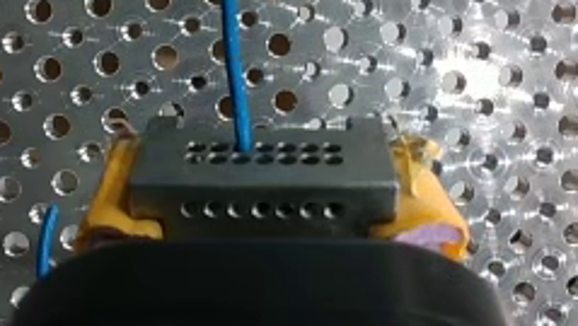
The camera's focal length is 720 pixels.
Q: Identify whichever of the black rectangular connector located at (259, 175) and the point at (557, 252) lies farther from the camera.
A: the point at (557, 252)
Q: Does the point at (214, 211) appear closer to the camera than the point at (499, 228) in this picture?
A: yes
Q: Looking at this photo, would you say the point at (255, 305) is nearer to the camera than the point at (148, 105)?
A: yes
Q: distance from camera to the point at (76, 129)?
A: 25.0 centimetres
Q: I want to know how far the point at (557, 252) is from the black rectangular connector located at (259, 175).
A: 19.2 centimetres
Q: Depth of the point at (81, 1) from the viewer?
A: 24.2 centimetres
